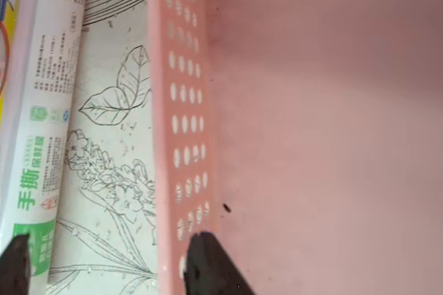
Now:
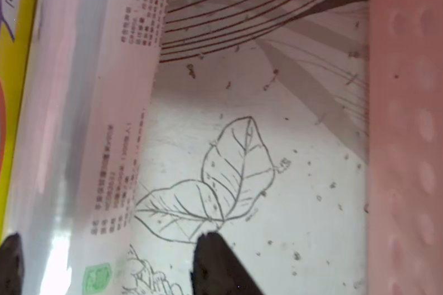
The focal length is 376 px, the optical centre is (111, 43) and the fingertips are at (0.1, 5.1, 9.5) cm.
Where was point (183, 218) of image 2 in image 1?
[108, 110]
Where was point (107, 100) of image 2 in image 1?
[41, 24]
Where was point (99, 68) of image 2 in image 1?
[37, 10]
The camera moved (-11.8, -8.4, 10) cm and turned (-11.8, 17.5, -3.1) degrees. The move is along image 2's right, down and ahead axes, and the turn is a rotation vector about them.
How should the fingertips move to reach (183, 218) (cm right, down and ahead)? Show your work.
Match in image 1: (108, 110)
Lens distortion: small
With the camera's turn undone = (108, 110) rotated by (11.8, -17.5, 3.1) degrees = (-12, 29)
Disparity in x = -12 - 183 = -195 px
Pixels from centre = -12 - 111 = -123 px
Depth = (focal length * move right - pixels from centre * move ahead) / disparity = (376 * (-11.8) - (-123) * 10) / (-195) = (-4436.8 - (-1230)) / (-195) = -3206.8 / (-195) = 16.4 cm
Right of the camera ≈ 3.2 cm
Down from the camera ≈ 7.2 cm
Offset = (right, down, depth) - fingertips = (3.2, 7.2, 16.4) - (0.1, 5.1, 9.5) = (3.1, 2.1, 6.9) cm
If I closed now, would that point be between the fingertips? no
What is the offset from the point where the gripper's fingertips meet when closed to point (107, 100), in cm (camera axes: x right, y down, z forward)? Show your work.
Match in image 1: (41, 24)
Lens distortion: small
With the camera's turn undone = (41, 24) rotated by (11.8, -17.5, 3.1) degrees = (-91, -71)
Disparity in x = -91 - 107 = -198 px
Pixels from centre = -91 - 111 = -202 px
Depth = (focal length * move right - pixels from centre * move ahead) / disparity = (376 * (-11.8) - (-202) * 10) / (-198) = (-4436.8 - (-2020)) / (-198) = -2416.8 / (-198) = 12.2 cm
Right of the camera ≈ -0.1 cm
Down from the camera ≈ 1.7 cm
Offset = (right, down, depth) - fingertips = (-0.1, 1.7, 12.2) - (0.1, 5.1, 9.5) = (-0.2, -3.4, 2.7) cm
If I closed now, would that point be between the fingertips? no
